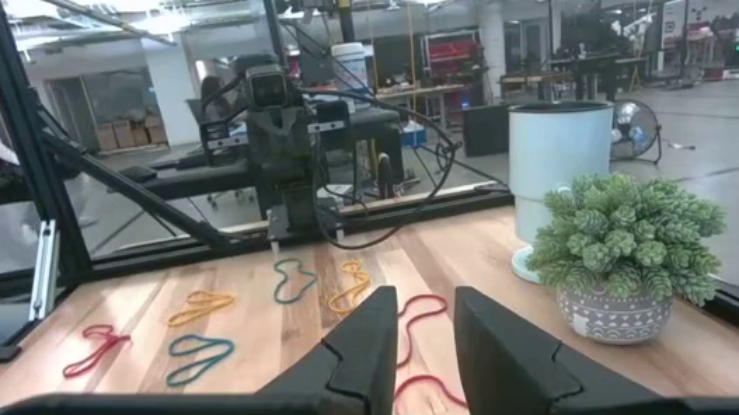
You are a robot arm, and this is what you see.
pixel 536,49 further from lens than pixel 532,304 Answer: yes
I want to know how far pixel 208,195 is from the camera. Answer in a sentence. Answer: The depth is 1.23 m.
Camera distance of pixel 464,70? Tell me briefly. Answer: Roughly 4.06 m.
